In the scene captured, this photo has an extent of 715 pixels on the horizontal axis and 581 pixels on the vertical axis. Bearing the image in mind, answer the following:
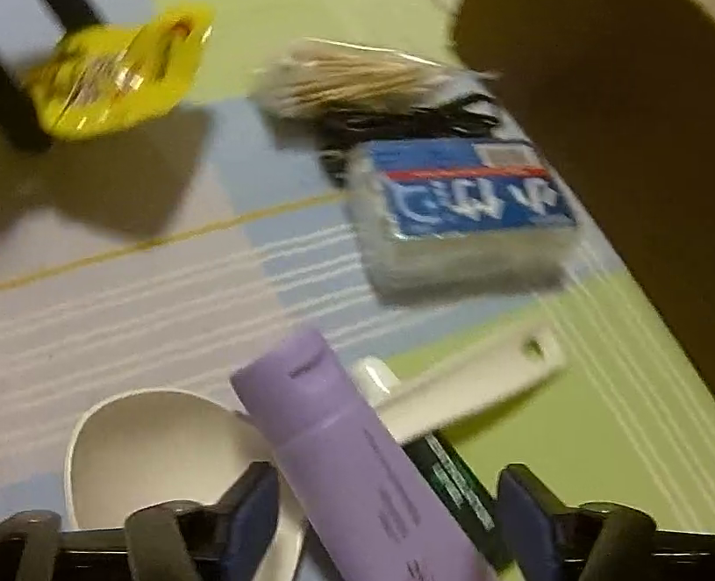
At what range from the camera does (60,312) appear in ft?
0.689

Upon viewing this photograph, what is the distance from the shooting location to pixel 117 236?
0.233m

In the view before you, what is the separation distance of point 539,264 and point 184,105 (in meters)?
0.168

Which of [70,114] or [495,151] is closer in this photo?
[70,114]

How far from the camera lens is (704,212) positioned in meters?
0.226

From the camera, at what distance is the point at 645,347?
0.829ft

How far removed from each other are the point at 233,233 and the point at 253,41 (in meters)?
0.126

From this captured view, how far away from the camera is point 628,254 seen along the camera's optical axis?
10.71 inches

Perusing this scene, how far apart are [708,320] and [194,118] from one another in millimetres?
233

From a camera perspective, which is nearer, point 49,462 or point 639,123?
point 49,462

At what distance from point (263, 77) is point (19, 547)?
22.9 centimetres

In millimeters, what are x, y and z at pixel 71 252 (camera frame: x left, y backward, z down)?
(105, -225, -15)

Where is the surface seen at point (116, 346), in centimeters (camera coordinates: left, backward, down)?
(8.0, -20.8, 1.8)

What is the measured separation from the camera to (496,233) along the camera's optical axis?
0.758ft

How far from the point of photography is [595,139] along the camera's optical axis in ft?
0.888

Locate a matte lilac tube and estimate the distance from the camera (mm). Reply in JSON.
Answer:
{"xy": [373, 504], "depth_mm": 159}

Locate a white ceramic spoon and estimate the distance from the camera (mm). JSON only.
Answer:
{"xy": [153, 460], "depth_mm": 164}

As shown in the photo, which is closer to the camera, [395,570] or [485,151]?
[395,570]

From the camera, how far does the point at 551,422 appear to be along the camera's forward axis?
0.739ft
